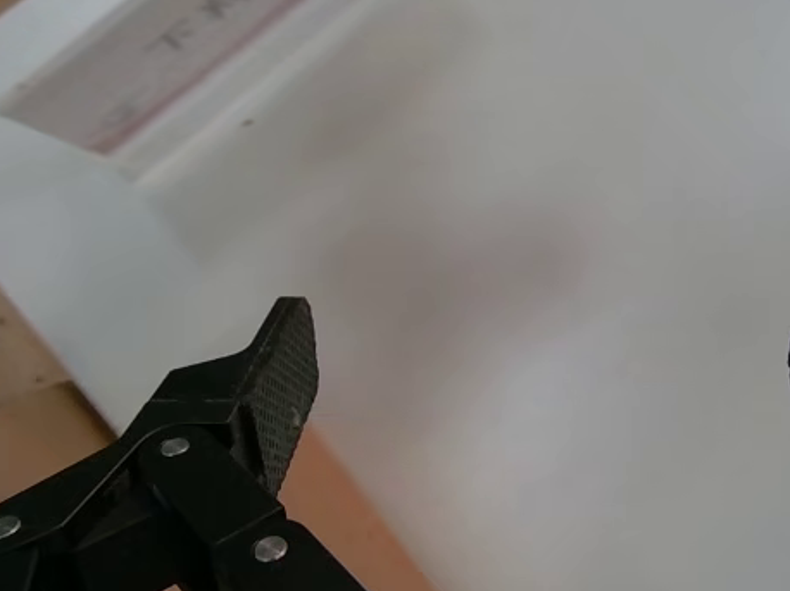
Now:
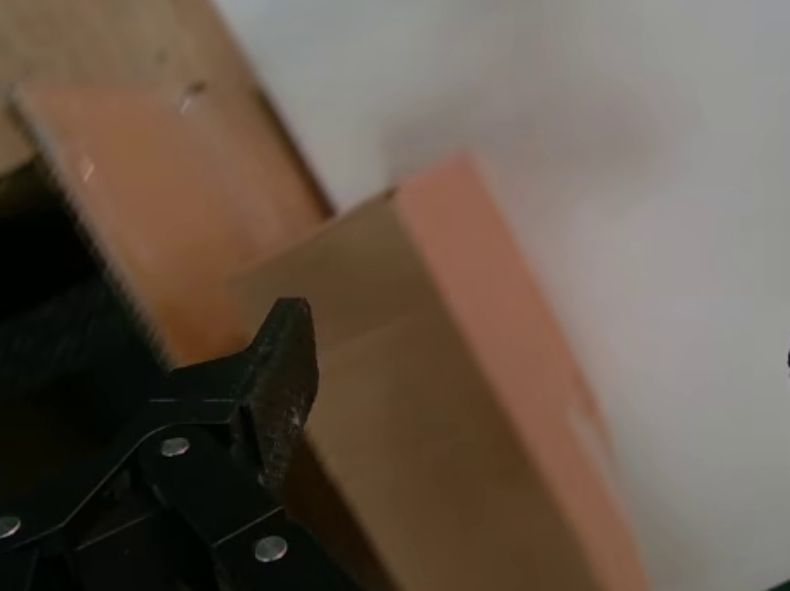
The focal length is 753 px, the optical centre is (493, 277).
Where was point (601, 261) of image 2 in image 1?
[451, 492]
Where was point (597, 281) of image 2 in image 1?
[452, 515]
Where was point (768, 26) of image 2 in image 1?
[566, 241]
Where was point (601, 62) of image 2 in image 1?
[414, 297]
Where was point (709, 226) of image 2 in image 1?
[553, 438]
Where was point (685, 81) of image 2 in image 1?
[499, 302]
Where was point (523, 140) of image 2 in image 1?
[350, 384]
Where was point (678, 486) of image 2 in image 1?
out of view
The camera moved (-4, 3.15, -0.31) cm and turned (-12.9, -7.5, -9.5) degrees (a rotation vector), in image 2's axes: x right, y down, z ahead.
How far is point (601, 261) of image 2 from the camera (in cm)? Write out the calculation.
Match in image 1: (451, 492)
Lens distortion: small
With the camera's turn undone = (451, 492) rotated by (12.9, 7.5, 9.5) degrees = (530, 316)
Shift in x = 530 - 601 = -71 px
Pixels from centre = 530 - 493 = 37 px
Depth = (focal length * move right - pixels from centre * move ahead) / shift = (753 * (-4) - 37 * (-0.31)) / (-71) = (-3012 - (-11.47)) / (-71) = -3000.53 / (-71) = 42.3 cm
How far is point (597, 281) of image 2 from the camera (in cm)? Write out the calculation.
Match in image 1: (452, 515)
Lens distortion: small
With the camera's turn undone = (452, 515) rotated by (12.9, 7.5, 9.5) degrees = (527, 337)
Shift in x = 527 - 597 = -70 px
Pixels from centre = 527 - 493 = 34 px
Depth = (focal length * move right - pixels from centre * move ahead) / shift = (753 * (-4) - 34 * (-0.31)) / (-70) = (-3012 - (-10.54)) / (-70) = -3001.46 / (-70) = 42.9 cm
